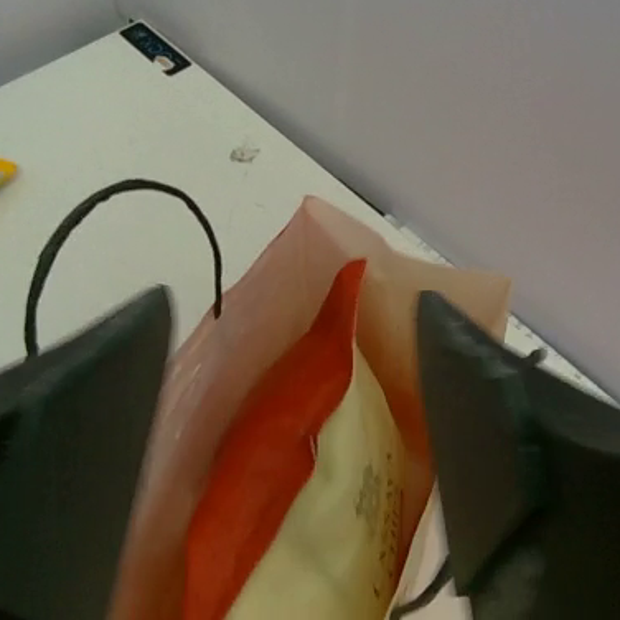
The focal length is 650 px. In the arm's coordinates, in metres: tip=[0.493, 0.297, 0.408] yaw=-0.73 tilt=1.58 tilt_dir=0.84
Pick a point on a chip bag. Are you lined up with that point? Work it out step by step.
Chip bag: pixel (353, 488)
Spot straight below the gripper: (287, 504)
Offset right in the picture ≈ 0.028 m
Offset up in the picture ≈ 0.008 m
Picture right, in the arm's axes = (cos(yaw), sin(yaw)) = (cos(-0.73), sin(-0.73)) = (0.745, -0.667)
Picture up, in the arm's axes = (-sin(yaw), cos(yaw)) = (0.667, 0.745)
Move = offset right * picture right + offset up * picture up = 0.028 * (0.745, -0.667) + 0.008 * (0.667, 0.745) = (0.026, -0.013) m
Target = tip + move = (0.493, 0.297) + (0.026, -0.013) = (0.519, 0.284) m
Distance to move = sqrt(0.026^2 + (-0.013)^2) = 0.029 m
Lined up (within 0.02 m)? 0.029 >= 0.02, so no
